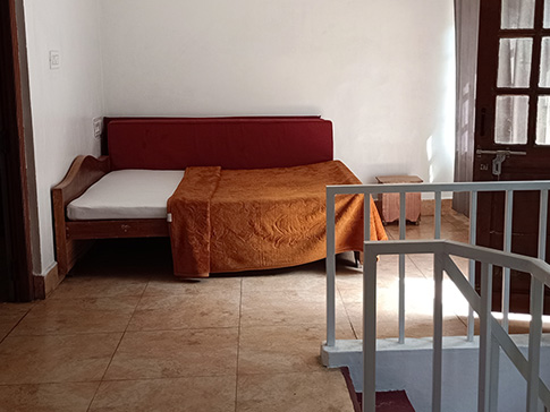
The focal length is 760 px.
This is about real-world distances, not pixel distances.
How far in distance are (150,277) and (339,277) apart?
1186 millimetres

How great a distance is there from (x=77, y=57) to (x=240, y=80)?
1.44 meters

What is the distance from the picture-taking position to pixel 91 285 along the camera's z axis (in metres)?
4.61

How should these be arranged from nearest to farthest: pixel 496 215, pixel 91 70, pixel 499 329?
pixel 499 329, pixel 496 215, pixel 91 70

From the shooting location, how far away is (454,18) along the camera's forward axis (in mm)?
6208

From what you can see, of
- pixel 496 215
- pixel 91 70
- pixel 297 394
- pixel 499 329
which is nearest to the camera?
pixel 499 329

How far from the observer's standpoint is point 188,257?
4613 mm

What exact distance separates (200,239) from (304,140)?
1.76m

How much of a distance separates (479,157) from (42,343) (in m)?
2.43

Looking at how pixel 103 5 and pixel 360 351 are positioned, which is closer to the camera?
pixel 360 351

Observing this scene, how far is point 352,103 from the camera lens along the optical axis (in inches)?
250

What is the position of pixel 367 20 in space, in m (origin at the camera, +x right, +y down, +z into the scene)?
(0.76, -1.52, 6.23)

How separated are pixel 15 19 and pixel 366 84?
10.2 ft

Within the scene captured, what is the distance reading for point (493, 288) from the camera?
13.5 ft

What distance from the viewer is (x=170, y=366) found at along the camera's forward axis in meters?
3.40

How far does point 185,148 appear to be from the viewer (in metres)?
6.00

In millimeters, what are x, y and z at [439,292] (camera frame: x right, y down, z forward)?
(497, 262, 2295)

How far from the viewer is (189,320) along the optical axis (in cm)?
399

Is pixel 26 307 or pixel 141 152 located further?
pixel 141 152

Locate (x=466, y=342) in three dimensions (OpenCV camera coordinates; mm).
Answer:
(872, 622, 3456)

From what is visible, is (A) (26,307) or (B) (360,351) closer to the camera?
(B) (360,351)

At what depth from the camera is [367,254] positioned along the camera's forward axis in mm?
2383

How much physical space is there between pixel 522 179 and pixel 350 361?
141 centimetres
